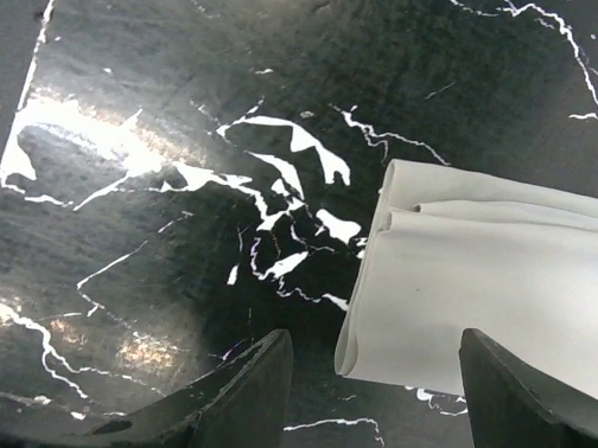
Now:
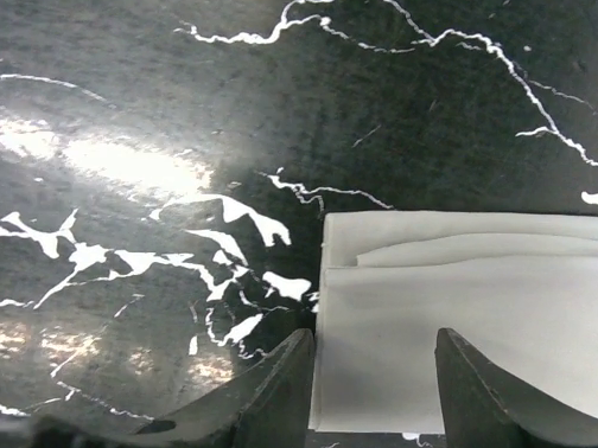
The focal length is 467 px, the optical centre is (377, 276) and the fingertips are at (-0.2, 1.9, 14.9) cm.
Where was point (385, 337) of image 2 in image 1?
[424, 291]
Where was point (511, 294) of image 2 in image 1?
[546, 264]
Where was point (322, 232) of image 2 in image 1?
[382, 178]
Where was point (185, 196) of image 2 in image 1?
[256, 117]
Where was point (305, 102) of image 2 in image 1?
[390, 45]
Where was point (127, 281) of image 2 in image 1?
[179, 196]
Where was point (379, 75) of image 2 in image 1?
[462, 33]
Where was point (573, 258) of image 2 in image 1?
out of view
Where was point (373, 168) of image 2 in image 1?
[440, 123]
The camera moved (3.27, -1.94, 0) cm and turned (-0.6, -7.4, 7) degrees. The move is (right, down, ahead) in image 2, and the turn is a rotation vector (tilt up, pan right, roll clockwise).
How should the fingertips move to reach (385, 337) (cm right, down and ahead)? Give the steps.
Match in image 1: (424, 291)
Lens distortion: small
Without the rotation = (424, 291) rotated by (0.6, 7.4, -7) degrees = (487, 277)
Shift in x = 487 - 385 = 102 px
Pixels from centre = 487 - 377 = 110 px
Depth = (focal length × move right - pixels from centre × move ahead) / shift = (467 × 3.27 - 110 × 0) / 102 = (1527.09 - 0) / 102 = 1527.09 / 102 = 15.0 cm
Right of the camera = (x - centre x) × depth / focal length = (385 - 377) × 15.0 / 467 = 0.3 cm
Down from the camera = (y - centre y) × depth / focal length = (337 - 276) × 15.0 / 467 = 2.0 cm
Offset = (right, down, depth) - fingertips = (0.3, 2.0, 15.0) - (-0.2, 1.9, 14.9) = (0.5, 0.1, 0.1) cm
If I closed now, would that point be between the fingertips? yes
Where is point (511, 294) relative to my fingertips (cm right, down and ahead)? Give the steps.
Match in image 1: (546, 264)
Lens distortion: small
Without the rotation = (546, 264) rotated by (0.6, 7.4, -7) degrees = (615, 233)
Shift in x = 615 - 511 = 104 px
Pixels from centre = 615 - 377 = 238 px
Depth = (focal length × move right - pixels from centre × move ahead) / shift = (467 × 3.27 - 238 × 0) / 104 = (1527.09 - 0) / 104 = 1527.09 / 104 = 14.7 cm
Right of the camera = (x - centre x) × depth / focal length = (511 - 377) × 14.7 / 467 = 4.2 cm
Down from the camera = (y - centre y) × depth / focal length = (294 - 276) × 14.7 / 467 = 0.6 cm
Offset = (right, down, depth) - fingertips = (4.2, 0.6, 14.7) - (-0.2, 1.9, 14.9) = (4.4, -1.3, -0.2) cm
If I closed now, would that point be between the fingertips? maybe
